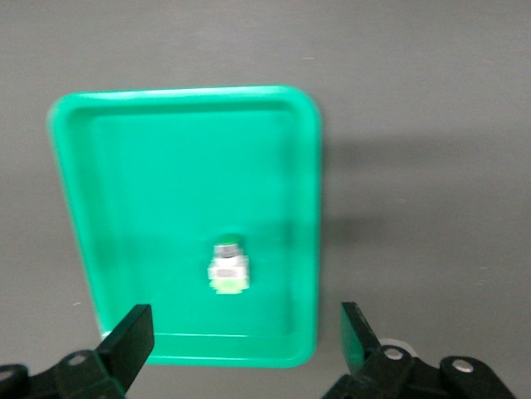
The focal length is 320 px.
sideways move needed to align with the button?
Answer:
1.3 in left.
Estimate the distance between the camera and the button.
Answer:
The camera is 14.0 in from the button.
